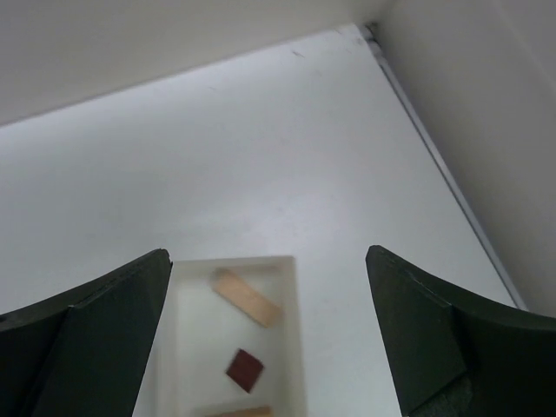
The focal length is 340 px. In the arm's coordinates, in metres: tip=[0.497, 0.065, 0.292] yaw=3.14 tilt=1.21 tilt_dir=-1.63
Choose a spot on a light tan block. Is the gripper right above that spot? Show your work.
Light tan block: at (230, 286)
Going straight down, the gripper lands at: (248, 302)
Error right in the picture ≈ -0.021 m
Error up in the picture ≈ 0.018 m
Picture right, in the arm's axes = (cos(yaw), sin(yaw)) = (cos(3.14), sin(3.14)) = (-1.000, 0.002)
Picture up, in the arm's axes = (-sin(yaw), cos(yaw)) = (-0.002, -1.000)
Move = error right · picture right + error up · picture up = -0.021 · (-1.000, 0.002) + 0.018 · (-0.002, -1.000) = (0.021, -0.018) m
New position = tip + move = (0.497, 0.065) + (0.021, -0.018) = (0.518, 0.047) m
Length of the move = √(0.021² + (-0.018)²) = 0.028 m
Lined up (within 0.02 m)? 0.028 ≥ 0.02, so no
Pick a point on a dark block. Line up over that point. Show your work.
Dark block: at (246, 368)
Going straight down, the gripper lands at: (248, 302)
Error right in the picture ≈ -0.001 m
Error up in the picture ≈ -0.071 m
Picture right, in the arm's axes = (cos(yaw), sin(yaw)) = (cos(3.14), sin(3.14)) = (-1.000, 0.002)
Picture up, in the arm's axes = (-sin(yaw), cos(yaw)) = (-0.002, -1.000)
Move = error right · picture right + error up · picture up = -0.001 · (-1.000, 0.002) + (-0.071) · (-0.002, -1.000) = (0.001, 0.071) m
New position = tip + move = (0.497, 0.065) + (0.001, 0.071) = (0.498, 0.136) m
Length of the move = √(0.001² + 0.071²) = 0.071 m
Lined up to begin with (within 0.02 m)? 0.071 ≥ 0.02, so no
